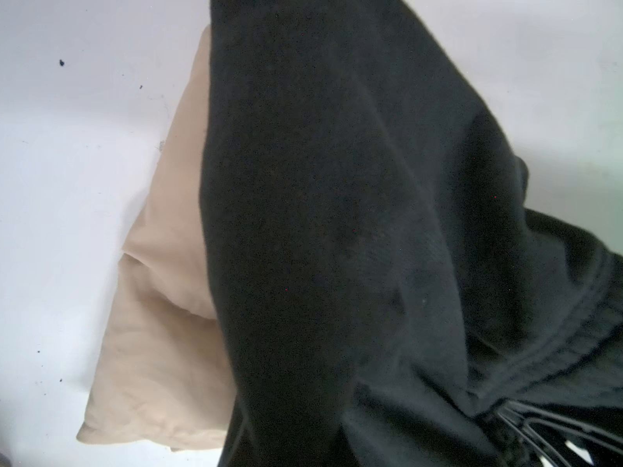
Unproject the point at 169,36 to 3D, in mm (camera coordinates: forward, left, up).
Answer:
(212, 122, 158)

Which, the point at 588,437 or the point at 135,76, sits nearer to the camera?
the point at 588,437

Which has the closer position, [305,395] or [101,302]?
[305,395]

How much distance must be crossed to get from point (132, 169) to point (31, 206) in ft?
0.27

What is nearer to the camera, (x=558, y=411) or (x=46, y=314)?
(x=558, y=411)

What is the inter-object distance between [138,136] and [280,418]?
23.2 centimetres

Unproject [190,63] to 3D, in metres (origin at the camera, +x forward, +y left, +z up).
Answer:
(0.217, 0.106, 0.139)

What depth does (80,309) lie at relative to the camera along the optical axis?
0.678 ft

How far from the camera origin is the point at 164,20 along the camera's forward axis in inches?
8.27

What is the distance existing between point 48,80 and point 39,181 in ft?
0.25

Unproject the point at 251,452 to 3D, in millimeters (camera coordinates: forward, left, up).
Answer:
(64, 15, -50)

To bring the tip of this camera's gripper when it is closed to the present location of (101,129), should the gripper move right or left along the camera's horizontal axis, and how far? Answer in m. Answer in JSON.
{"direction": "left", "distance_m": 0.166}

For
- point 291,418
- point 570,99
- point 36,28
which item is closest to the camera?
point 291,418

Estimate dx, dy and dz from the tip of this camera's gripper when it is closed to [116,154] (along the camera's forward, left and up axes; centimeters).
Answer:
(11.1, 15.6, 11.1)

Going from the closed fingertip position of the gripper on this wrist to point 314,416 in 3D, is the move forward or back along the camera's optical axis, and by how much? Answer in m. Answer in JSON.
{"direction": "back", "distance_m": 0.020}

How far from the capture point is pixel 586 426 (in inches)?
5.03

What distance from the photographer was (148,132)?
21.2cm

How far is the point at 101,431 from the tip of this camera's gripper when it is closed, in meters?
0.21

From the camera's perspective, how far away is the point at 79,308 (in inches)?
8.13

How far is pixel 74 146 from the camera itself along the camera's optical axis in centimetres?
19.8

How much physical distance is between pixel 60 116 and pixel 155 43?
0.315 ft

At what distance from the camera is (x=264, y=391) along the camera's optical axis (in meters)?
0.08

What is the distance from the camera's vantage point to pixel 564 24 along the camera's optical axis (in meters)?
0.33

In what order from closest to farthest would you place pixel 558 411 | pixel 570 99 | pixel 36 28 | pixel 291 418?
pixel 291 418 < pixel 558 411 < pixel 36 28 < pixel 570 99

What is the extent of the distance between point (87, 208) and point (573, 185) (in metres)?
0.52

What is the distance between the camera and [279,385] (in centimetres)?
8.0

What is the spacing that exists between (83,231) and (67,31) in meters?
0.15
